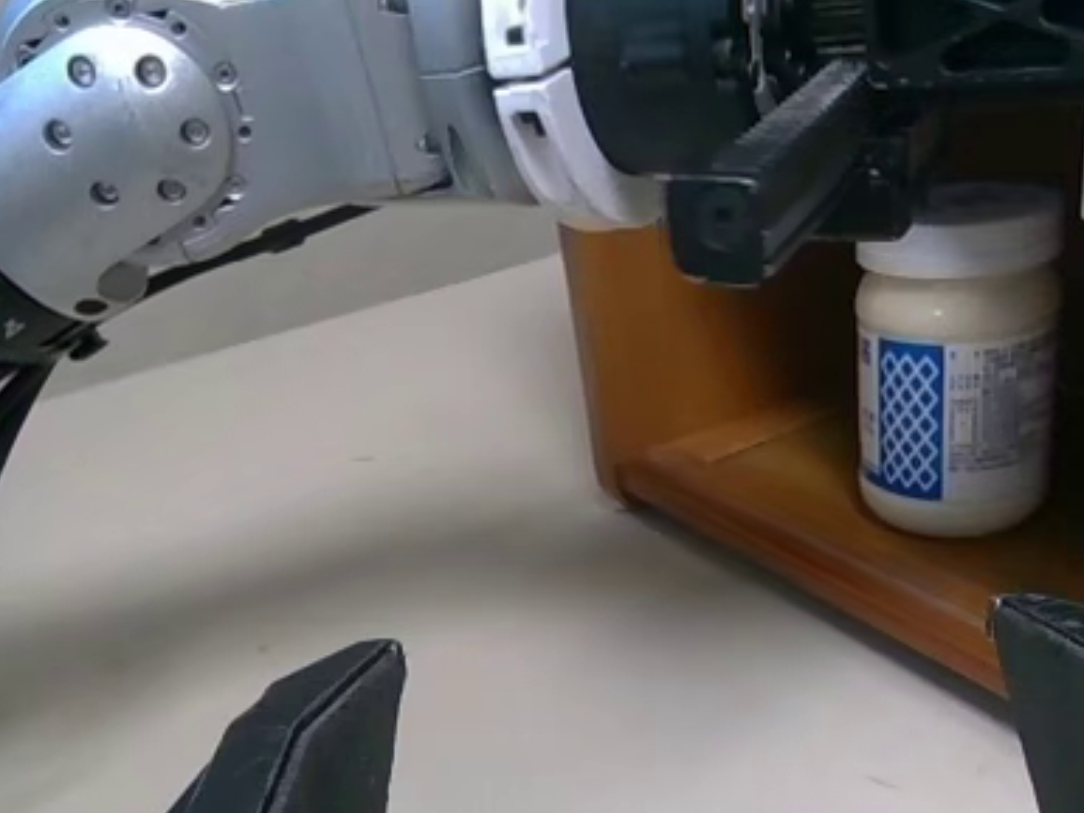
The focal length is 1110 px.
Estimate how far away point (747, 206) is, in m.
0.120
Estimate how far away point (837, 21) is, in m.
0.152
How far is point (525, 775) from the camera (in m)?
0.257
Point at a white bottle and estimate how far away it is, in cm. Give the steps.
Position in the image: (955, 296)
Edges: (948, 536), (963, 185)
Size in the image = √((963 − 948)² + (536 − 185)²) = 351 px
Physical size ≈ 9.0 cm
Depth = focal length × physical size ÷ size in the image = 1110 × 9.0 ÷ 351 = 28.5 cm
